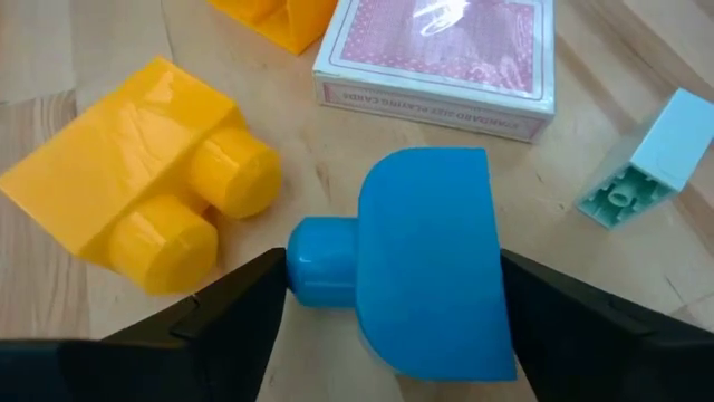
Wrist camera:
Would denying that the blue block at [430, 262] is to the left of the yellow block at [145, 201] be a mistake?
No
If this photo were flipped left-to-right, would the pale blue-green block at [658, 156] be to the left or right of the blue block at [430, 262]?
Left
If the pink-backed card pack slid into the yellow block at [145, 201], which way would the yellow block at [145, 201] get knocked from the camera's view, left or right?
Left
If the arm was aimed at the pink-backed card pack but stopped at the pale blue-green block at [658, 156], on which side of its target did it miss, left or right?
Right
Under the convention that brightness falls off with distance from the lens in a depth image, which object shows up more brightly, the blue block at [430, 262] or the pink-backed card pack?
The blue block
